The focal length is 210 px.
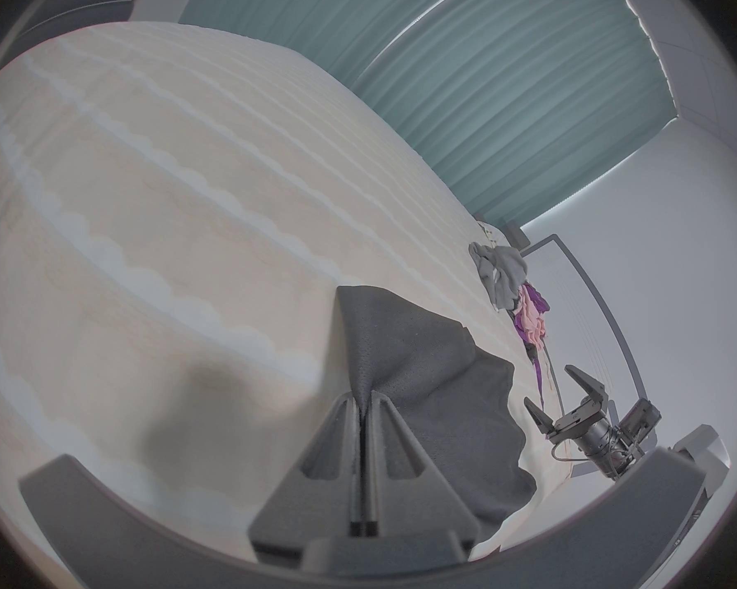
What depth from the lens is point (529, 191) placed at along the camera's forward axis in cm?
135.8

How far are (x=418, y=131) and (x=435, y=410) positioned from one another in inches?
63.35

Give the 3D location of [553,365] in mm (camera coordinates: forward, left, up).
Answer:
(909, -998, -388)

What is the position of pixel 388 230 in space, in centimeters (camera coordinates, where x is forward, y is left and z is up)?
(26.3, -2.5, 8.0)

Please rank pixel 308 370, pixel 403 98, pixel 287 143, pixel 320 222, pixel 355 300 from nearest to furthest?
pixel 308 370 < pixel 355 300 < pixel 320 222 < pixel 287 143 < pixel 403 98

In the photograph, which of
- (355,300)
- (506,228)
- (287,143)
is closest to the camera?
(355,300)

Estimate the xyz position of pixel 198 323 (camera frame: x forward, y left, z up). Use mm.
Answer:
(82, 79, -14)

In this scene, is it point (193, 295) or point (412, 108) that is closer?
point (193, 295)

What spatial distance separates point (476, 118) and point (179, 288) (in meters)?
1.716

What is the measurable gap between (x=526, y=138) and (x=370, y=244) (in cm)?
173.3

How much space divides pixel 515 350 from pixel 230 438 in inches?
24.17

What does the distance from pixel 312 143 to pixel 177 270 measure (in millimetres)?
242

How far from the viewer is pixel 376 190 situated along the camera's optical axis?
29.8cm

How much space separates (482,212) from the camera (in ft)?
5.272

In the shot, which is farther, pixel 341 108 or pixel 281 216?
pixel 341 108

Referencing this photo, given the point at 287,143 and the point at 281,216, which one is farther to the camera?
the point at 287,143

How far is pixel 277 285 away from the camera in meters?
0.123

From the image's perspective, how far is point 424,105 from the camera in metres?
1.064

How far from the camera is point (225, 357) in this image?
3.36 inches

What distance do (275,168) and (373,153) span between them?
0.308m

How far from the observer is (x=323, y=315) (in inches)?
5.42

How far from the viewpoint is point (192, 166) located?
0.353 ft

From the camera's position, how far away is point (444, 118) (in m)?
1.111
